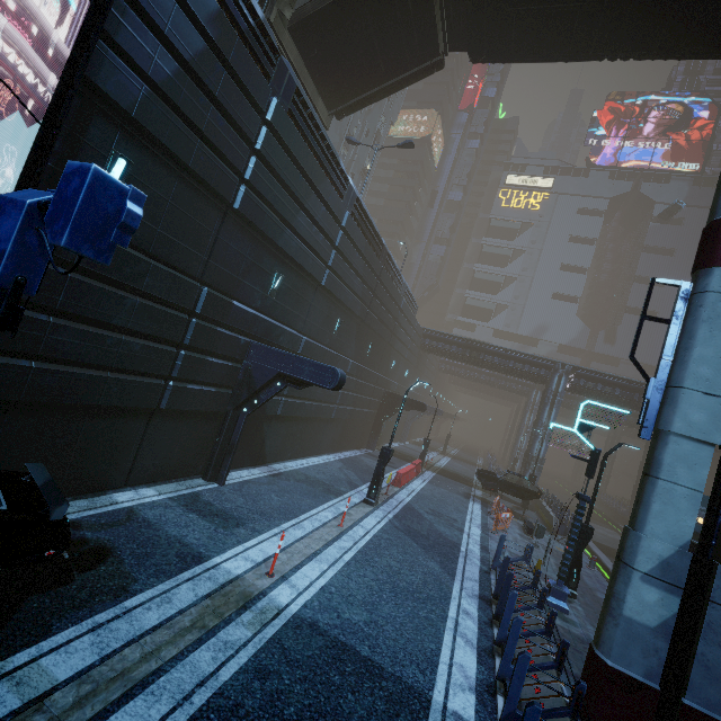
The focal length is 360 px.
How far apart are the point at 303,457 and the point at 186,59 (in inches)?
651

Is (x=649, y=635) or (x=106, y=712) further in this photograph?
(x=649, y=635)

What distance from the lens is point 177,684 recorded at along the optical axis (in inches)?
194

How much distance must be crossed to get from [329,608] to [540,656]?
4352mm

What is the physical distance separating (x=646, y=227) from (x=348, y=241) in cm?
7848

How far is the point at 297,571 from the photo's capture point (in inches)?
339

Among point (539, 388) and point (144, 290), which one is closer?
point (144, 290)

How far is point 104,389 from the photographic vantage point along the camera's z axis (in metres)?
8.28

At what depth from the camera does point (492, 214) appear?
77000mm

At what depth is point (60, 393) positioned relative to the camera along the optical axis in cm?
747

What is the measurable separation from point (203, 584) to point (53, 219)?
7.24 m

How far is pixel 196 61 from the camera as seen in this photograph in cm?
813

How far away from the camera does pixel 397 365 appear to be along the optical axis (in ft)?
104

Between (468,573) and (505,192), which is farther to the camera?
(505,192)

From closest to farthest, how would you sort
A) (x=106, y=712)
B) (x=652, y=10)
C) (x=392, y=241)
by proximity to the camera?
(x=106, y=712) → (x=652, y=10) → (x=392, y=241)

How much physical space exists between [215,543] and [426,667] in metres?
5.23

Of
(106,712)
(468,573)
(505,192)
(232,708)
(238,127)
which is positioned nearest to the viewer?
(106,712)

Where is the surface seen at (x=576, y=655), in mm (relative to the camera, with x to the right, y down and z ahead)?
(5358, 7316, 8953)

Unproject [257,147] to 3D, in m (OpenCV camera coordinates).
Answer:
(-2.99, -6.19, 10.46)

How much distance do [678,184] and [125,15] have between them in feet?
299

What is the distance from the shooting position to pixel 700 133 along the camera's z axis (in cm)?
6700

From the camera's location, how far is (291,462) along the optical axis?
17.8 meters

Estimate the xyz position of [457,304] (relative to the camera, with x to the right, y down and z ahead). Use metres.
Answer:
(21.41, -12.25, 79.19)
